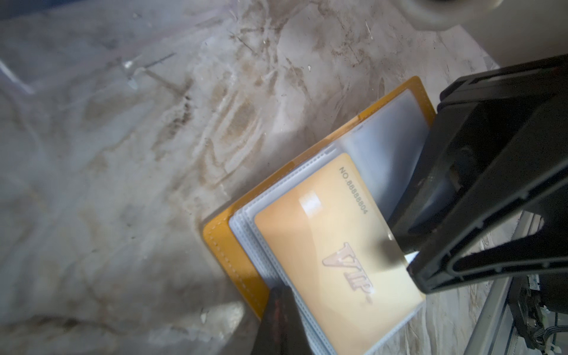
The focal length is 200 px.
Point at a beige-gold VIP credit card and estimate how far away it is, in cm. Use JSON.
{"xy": [324, 230], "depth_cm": 9.4}
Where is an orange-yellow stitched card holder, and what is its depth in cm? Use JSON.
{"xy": [381, 138], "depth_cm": 10.9}
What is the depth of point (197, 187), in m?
0.091
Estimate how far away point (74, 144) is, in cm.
7.2
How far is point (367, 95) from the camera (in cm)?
17.8
